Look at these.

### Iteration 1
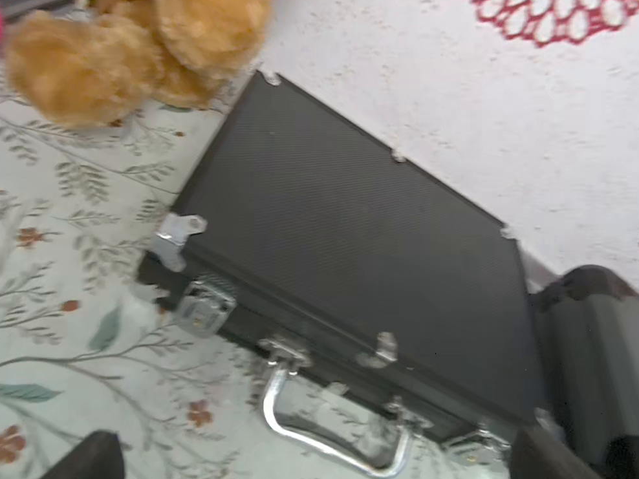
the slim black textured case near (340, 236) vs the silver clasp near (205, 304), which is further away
slim black textured case

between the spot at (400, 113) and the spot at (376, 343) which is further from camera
spot at (400, 113)


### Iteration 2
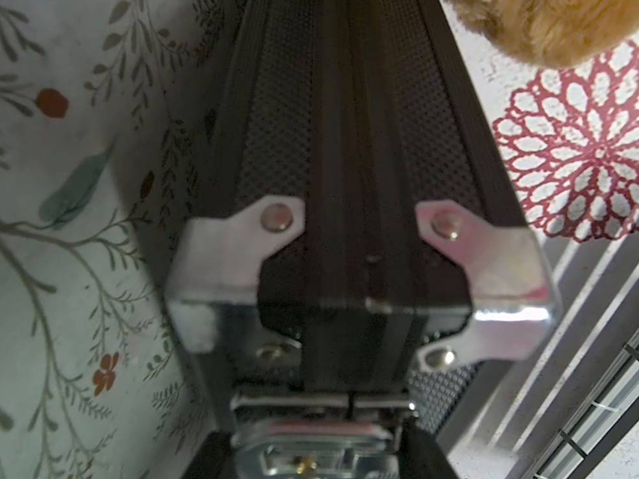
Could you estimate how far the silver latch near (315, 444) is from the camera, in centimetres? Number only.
8.9

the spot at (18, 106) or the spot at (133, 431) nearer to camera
spot at (18, 106)

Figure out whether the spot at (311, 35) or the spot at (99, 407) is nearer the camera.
spot at (311, 35)

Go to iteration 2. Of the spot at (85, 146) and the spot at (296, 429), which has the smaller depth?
spot at (296, 429)


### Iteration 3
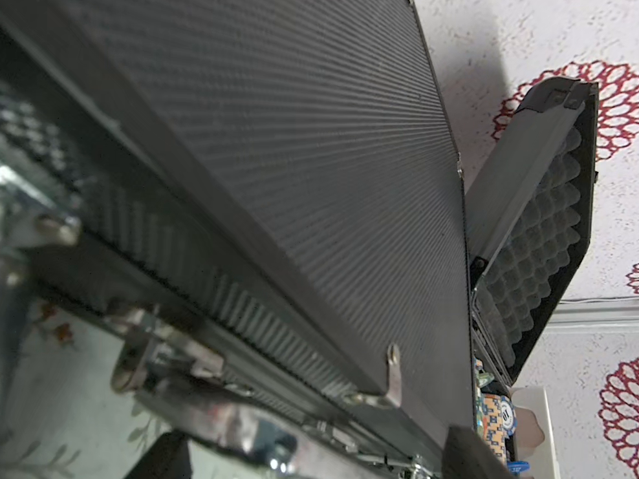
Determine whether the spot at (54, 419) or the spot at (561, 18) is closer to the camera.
spot at (54, 419)

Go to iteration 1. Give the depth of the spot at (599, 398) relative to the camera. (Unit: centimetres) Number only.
31.9

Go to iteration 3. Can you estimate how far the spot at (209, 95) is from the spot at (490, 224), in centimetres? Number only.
30.5

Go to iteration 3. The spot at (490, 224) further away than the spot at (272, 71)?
yes

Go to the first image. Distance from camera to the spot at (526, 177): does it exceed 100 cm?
no

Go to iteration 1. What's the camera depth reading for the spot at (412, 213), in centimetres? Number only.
35.3

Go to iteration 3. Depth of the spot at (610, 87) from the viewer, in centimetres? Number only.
44.5

